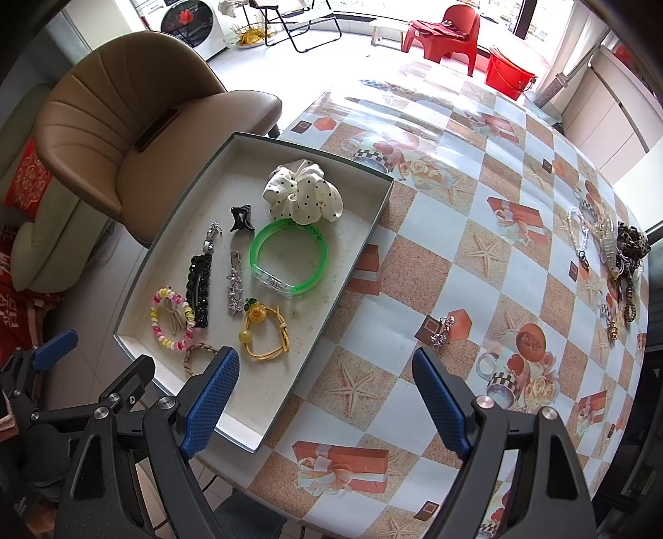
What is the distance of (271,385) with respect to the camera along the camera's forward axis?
0.737ft

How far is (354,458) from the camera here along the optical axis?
203mm

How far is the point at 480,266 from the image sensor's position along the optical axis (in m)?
0.238

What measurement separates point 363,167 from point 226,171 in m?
0.175

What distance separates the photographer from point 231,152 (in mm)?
280

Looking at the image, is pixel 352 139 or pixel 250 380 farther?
pixel 352 139

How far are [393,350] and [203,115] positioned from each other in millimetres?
694

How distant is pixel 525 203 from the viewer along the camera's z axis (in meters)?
0.251

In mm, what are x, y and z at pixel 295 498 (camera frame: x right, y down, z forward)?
(-30, 219, 190)

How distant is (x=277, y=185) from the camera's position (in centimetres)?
23.0

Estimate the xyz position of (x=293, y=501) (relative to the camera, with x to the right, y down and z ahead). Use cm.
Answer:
(-3.2, 22.4, 18.8)

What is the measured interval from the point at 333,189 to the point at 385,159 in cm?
10.7

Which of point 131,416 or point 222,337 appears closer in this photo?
point 131,416

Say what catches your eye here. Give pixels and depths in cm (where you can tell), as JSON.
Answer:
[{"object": "yellow tie", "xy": [265, 331]}, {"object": "shallow grey-rimmed tray", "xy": [371, 222]}, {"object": "black beaded clip", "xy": [199, 290], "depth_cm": 24.3}, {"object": "star clip", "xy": [233, 290], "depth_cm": 24.5}, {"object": "checked tablecloth", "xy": [476, 257], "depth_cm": 24.1}, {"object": "polka-dot scrunchie", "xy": [304, 192], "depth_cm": 21.2}]

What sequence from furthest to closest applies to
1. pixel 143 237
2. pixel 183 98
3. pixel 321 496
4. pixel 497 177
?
pixel 183 98 > pixel 143 237 > pixel 497 177 > pixel 321 496

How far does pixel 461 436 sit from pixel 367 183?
0.246 m

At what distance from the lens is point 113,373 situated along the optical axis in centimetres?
82.3

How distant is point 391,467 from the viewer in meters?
0.196
